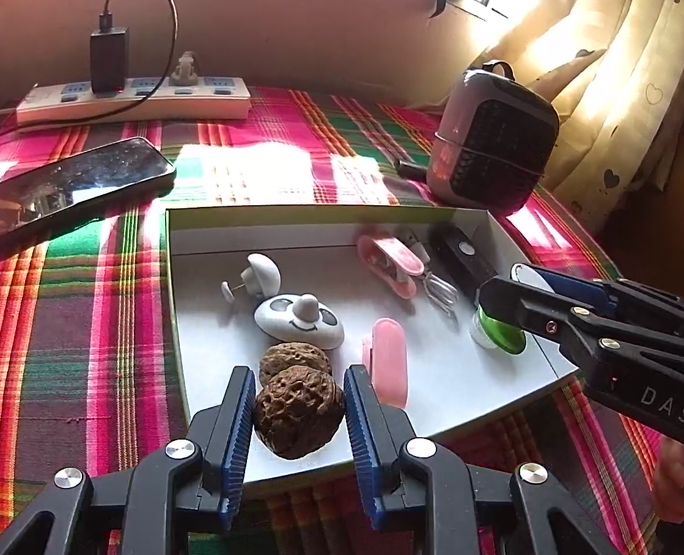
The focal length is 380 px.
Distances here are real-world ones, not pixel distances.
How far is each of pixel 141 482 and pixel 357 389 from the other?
0.211 ft

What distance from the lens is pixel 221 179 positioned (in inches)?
10.85

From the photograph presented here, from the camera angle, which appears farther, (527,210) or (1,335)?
(527,210)

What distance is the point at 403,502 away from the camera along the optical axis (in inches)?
2.67

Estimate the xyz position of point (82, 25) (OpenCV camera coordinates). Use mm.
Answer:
(-333, -345, 329)

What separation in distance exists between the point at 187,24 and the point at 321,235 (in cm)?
40.3

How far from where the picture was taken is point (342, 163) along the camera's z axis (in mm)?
350

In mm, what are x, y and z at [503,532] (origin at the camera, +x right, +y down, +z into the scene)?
(38, 56, 65)

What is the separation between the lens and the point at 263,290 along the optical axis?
191 mm

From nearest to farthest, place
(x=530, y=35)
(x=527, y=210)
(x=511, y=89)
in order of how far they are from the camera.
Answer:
(x=511, y=89), (x=527, y=210), (x=530, y=35)

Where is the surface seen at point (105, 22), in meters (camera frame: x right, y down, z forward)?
(-0.229, -0.263, 0.259)

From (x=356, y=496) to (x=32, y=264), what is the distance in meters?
0.221

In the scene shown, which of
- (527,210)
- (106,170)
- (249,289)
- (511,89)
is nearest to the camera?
(249,289)

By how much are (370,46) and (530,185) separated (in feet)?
1.156

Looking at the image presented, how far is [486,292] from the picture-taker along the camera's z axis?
160mm

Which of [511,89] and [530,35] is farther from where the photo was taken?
[530,35]

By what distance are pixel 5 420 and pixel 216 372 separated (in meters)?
0.111

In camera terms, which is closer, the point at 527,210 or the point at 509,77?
the point at 509,77

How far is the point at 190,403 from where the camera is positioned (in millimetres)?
151

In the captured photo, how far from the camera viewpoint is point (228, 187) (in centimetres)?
27.0

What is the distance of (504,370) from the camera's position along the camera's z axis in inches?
8.82

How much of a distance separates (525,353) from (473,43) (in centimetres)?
57.5

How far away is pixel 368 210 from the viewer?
0.793 ft
